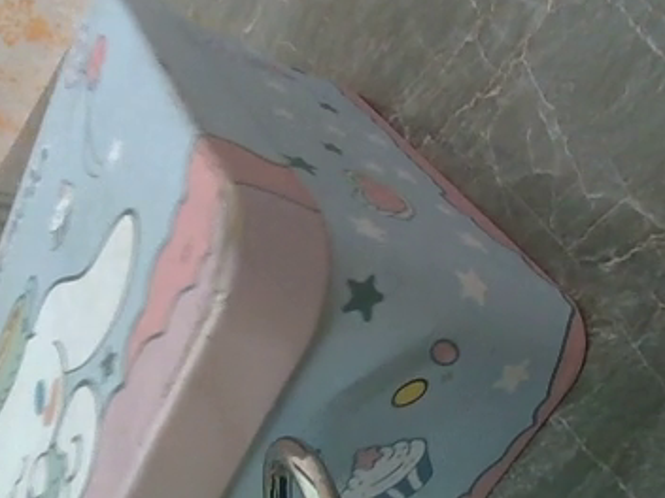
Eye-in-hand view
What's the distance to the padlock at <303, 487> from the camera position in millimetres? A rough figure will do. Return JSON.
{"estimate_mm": 94}
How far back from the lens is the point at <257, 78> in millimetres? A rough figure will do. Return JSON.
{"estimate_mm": 157}
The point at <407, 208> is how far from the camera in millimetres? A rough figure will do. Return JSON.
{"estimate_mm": 132}
